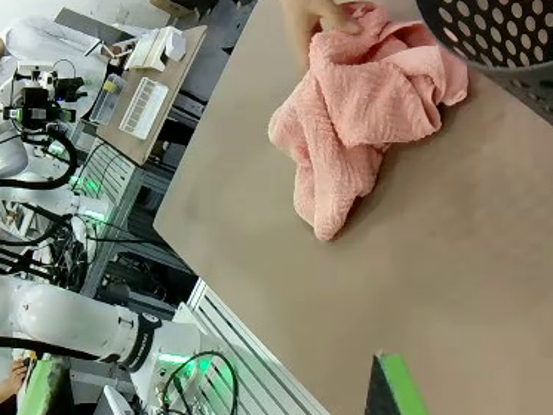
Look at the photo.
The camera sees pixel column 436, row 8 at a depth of 38 cm.
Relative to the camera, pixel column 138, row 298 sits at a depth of 266 cm.
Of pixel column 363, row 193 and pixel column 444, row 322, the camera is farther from pixel column 363, row 193.
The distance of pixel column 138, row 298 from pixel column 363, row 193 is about 222 cm.
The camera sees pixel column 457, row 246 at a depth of 52 cm.
